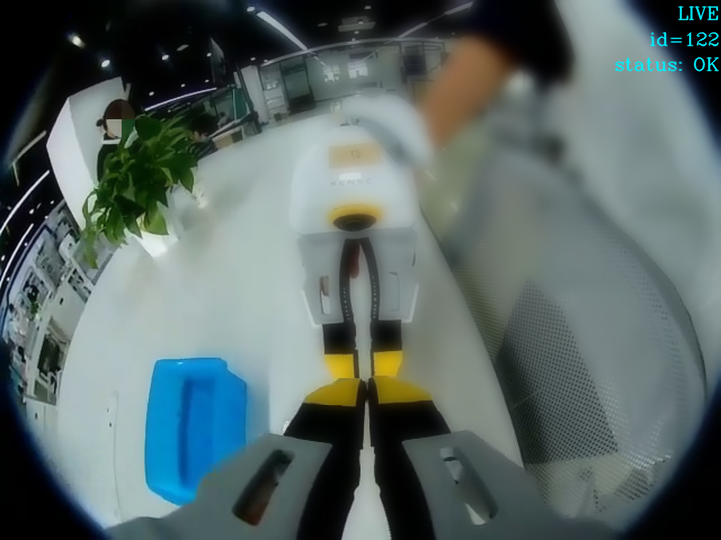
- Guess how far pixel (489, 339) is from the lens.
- In camera coordinates, pixel (489, 339) has a depth of 0.24 meters.
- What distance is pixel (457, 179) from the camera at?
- Relative to the camera, pixel (457, 179) sits at a depth of 2.12 meters.
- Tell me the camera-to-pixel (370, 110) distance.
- Pixel (370, 110) has a depth from the camera of 0.11 meters.
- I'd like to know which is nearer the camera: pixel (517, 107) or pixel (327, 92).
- For pixel (517, 107) versus pixel (327, 92), closer to the camera is pixel (517, 107).
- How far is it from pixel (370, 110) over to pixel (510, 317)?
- Taking depth into account, pixel (370, 110) and pixel (510, 317) are 0.23 meters apart.
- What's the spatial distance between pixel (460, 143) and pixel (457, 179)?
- The segment joining pixel (460, 143) and pixel (457, 179) has a length of 1.26 meters.
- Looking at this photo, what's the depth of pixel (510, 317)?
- The distance from the camera to pixel (510, 317) is 0.22 meters.
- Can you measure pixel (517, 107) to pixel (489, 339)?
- Going straight from pixel (517, 107) to pixel (489, 339) covers 2.22 meters.
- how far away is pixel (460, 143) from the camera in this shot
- Relative to the camera, pixel (460, 143) sits at a depth of 2.87 meters.
